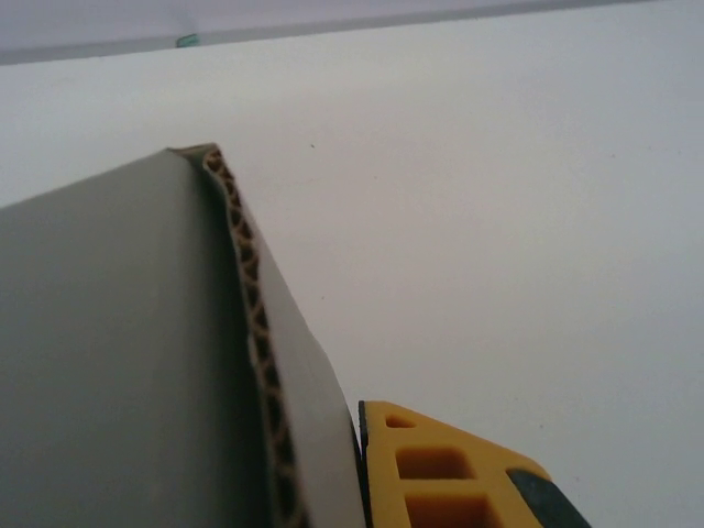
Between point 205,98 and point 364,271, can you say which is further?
point 205,98

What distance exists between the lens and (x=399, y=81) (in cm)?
30.7

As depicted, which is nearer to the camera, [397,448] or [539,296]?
[397,448]

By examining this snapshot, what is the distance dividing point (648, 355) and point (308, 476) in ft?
0.719

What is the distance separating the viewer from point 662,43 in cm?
34.4

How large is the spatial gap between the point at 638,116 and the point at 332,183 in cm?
22.6

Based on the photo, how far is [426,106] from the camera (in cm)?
29.6

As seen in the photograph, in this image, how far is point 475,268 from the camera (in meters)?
0.236

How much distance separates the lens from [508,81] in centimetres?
31.2

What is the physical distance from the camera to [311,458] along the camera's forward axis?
0.068m

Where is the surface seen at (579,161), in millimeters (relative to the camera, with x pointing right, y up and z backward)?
(146, 67, -278)

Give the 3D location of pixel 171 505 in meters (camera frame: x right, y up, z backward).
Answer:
(-0.024, -0.032, -0.056)

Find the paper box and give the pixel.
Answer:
[110,363]

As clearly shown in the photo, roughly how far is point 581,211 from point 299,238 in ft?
0.556

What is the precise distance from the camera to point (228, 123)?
0.918ft

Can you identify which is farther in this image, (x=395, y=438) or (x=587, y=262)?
(x=587, y=262)

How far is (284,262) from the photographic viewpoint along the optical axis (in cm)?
23.2

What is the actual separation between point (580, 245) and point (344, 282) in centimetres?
13.8
